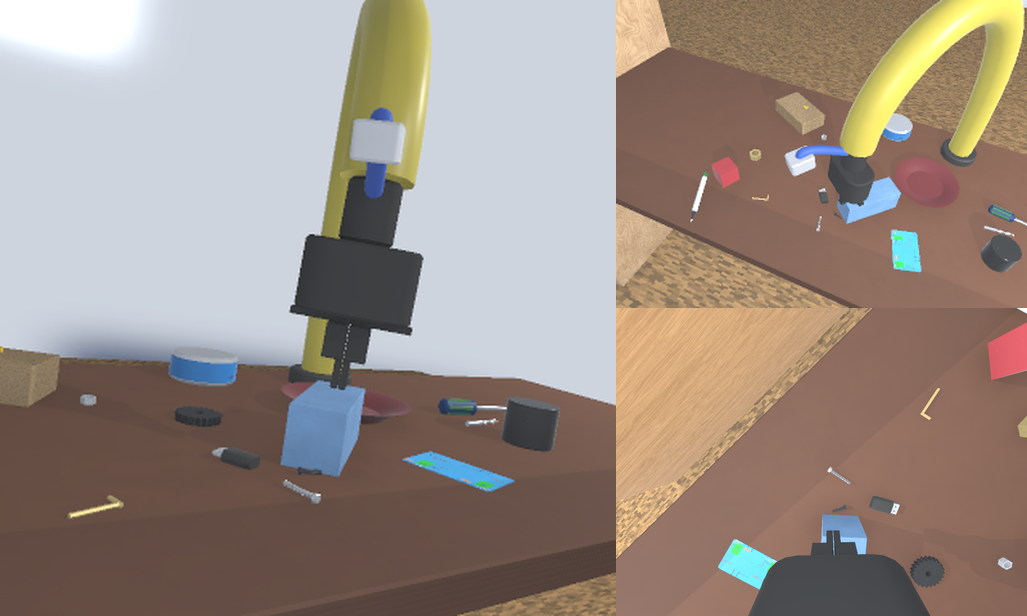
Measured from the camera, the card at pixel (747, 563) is 25.5 centimeters away.
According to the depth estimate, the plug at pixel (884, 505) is 23.0 centimeters from the camera.
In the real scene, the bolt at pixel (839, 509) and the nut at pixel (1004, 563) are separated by 24.4 centimeters, point to point.
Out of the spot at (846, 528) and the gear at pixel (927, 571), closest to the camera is the spot at (846, 528).
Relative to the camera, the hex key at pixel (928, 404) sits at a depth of 21.5 centimeters.
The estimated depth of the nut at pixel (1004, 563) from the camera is 24.8 centimeters.
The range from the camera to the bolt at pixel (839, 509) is 23.6 centimeters.
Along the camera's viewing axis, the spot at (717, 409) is 75.6 centimeters out.
